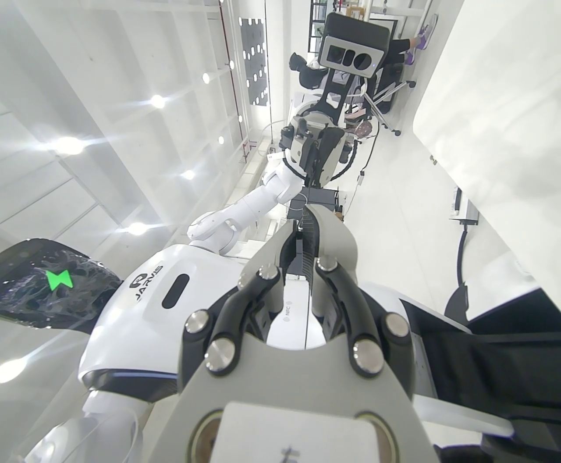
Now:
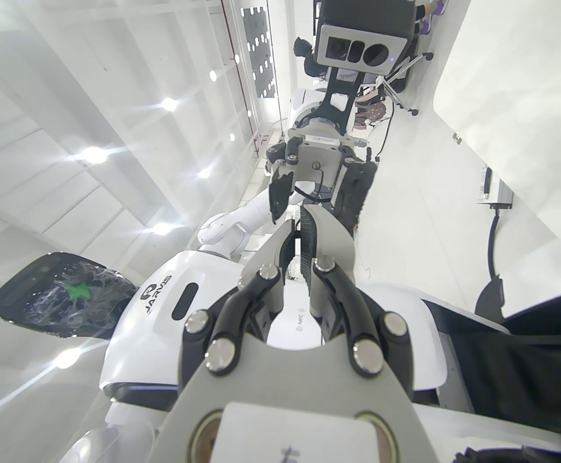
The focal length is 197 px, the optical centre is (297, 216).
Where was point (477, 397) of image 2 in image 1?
[442, 389]
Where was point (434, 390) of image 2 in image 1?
hidden
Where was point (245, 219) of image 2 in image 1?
[236, 216]
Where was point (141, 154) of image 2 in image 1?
[122, 148]
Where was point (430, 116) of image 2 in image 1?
[411, 138]
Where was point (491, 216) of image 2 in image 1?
[460, 231]
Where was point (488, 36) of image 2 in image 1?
[457, 74]
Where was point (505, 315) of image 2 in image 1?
[468, 318]
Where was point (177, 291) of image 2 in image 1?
[168, 281]
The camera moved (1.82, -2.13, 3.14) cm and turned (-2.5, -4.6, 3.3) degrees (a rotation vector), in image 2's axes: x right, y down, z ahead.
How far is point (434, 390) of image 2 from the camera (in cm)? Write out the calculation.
Same point in image 1: hidden, so can't triangulate
Estimated depth: about 32.1 cm
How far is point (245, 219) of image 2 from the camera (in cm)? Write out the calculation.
Same point in image 1: (236, 216)
Lens distortion: small
With the camera's turn undone = (236, 216) rotated by (2.5, 4.6, -3.3) degrees = (253, 210)
Parallax in y = 210 - 219 = -9 px, too small to triangulate
Estimated depth: about 56.9 cm
